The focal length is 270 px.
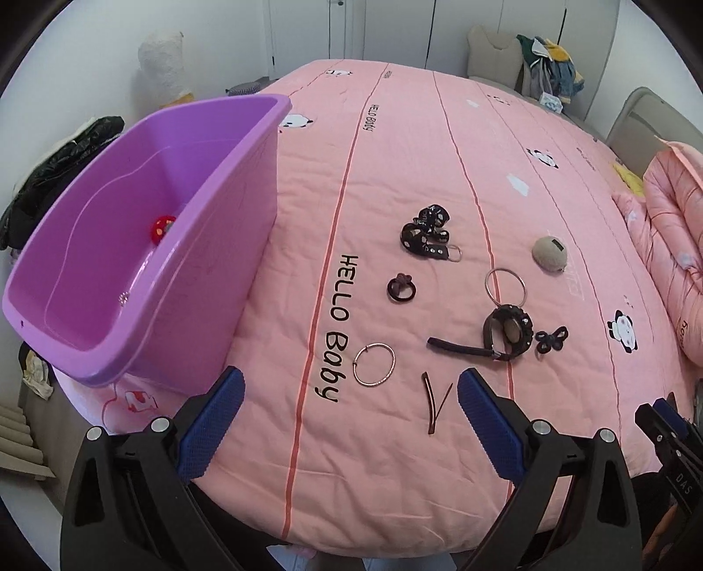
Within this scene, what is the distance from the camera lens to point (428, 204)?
1.431 ft

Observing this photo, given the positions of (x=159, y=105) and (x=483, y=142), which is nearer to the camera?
(x=483, y=142)

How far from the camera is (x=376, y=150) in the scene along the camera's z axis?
0.518 meters

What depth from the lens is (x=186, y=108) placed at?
26.4cm

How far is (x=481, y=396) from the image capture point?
0.086 metres

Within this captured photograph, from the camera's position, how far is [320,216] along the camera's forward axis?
40.3cm

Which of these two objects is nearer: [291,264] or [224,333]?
[224,333]

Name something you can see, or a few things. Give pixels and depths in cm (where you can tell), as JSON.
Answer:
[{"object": "pink bedspread", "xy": [396, 154], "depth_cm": 51.5}, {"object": "dark bow", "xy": [552, 339], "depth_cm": 30.0}, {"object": "black watch", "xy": [505, 332], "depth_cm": 31.3}, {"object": "thin hoop", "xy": [389, 364]}, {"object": "brown hair clip", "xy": [432, 404], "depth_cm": 26.8}, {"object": "silver bangle", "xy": [487, 286]}]

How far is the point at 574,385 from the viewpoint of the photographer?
27.5cm

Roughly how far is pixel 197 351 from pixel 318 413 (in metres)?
0.135

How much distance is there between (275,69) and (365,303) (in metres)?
3.266

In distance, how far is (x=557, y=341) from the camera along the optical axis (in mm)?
302

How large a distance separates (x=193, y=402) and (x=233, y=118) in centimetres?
36.5

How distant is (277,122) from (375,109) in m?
0.578

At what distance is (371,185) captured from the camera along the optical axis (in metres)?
0.450

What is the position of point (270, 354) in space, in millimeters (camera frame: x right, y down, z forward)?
(-92, 68, 288)

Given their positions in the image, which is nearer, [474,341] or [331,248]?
[474,341]

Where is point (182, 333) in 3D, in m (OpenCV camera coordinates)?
(-0.123, 0.029, 0.165)
